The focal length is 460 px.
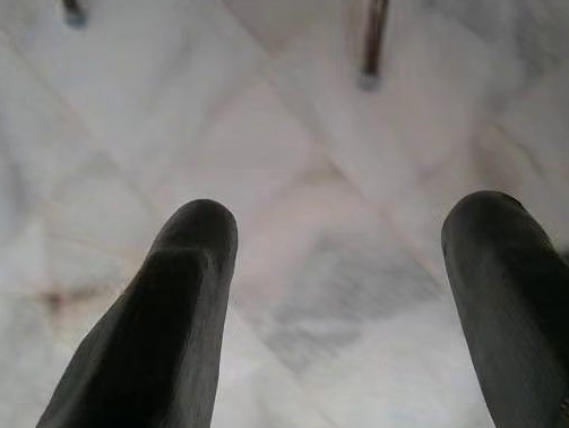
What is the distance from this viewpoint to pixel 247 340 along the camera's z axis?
0.658 metres

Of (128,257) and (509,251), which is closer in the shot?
(509,251)

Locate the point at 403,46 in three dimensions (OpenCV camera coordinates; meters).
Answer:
(0.162, -0.228, 0.613)

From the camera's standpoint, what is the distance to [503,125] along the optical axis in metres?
0.601

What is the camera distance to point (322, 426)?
63.9 centimetres

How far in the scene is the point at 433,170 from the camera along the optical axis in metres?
0.608

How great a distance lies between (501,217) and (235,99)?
60.5 centimetres

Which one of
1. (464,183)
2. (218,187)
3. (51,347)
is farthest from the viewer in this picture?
(51,347)

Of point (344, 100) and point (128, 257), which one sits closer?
point (344, 100)

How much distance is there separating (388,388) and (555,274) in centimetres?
60.6

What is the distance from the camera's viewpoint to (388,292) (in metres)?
0.620

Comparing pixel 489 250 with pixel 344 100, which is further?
pixel 344 100

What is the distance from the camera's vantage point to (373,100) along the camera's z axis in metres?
0.620

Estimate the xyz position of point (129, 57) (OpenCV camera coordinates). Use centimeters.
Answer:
(-23.7, -24.1, 71.1)

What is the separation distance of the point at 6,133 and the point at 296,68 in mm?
489

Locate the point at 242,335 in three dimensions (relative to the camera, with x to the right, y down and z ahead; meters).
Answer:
(-0.058, 0.171, 0.659)

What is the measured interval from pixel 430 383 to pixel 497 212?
0.589m

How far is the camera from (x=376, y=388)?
62.4 cm

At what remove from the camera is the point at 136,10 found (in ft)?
2.344

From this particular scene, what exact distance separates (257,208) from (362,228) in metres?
0.149

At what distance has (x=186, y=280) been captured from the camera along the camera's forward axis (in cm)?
7.1

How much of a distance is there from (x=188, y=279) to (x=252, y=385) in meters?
0.630

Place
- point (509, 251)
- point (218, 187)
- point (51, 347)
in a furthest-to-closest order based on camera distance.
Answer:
point (51, 347) > point (218, 187) > point (509, 251)
